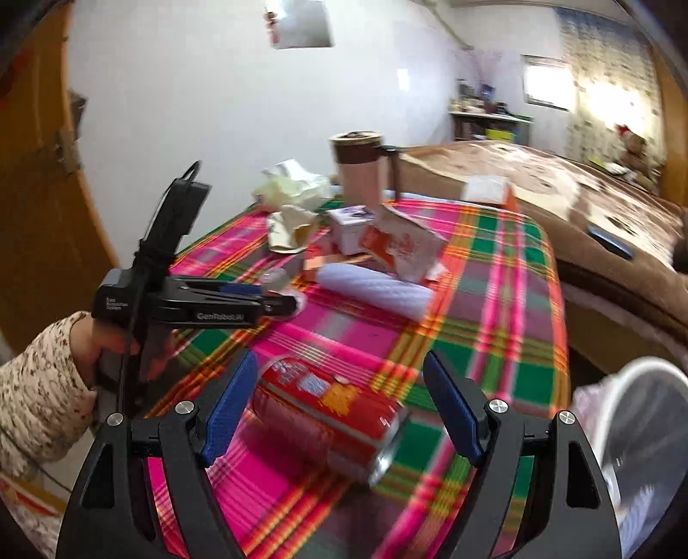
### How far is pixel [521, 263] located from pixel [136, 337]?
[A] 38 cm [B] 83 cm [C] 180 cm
[A]

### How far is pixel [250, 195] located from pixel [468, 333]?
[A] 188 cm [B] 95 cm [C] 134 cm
[C]

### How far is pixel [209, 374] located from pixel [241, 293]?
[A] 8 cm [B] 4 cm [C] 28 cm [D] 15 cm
[A]

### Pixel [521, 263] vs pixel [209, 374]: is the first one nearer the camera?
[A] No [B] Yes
[A]

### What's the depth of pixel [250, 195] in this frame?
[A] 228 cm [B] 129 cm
[B]

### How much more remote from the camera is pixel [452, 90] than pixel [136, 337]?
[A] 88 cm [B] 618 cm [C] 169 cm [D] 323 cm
[C]

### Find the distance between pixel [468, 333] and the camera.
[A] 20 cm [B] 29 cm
[A]

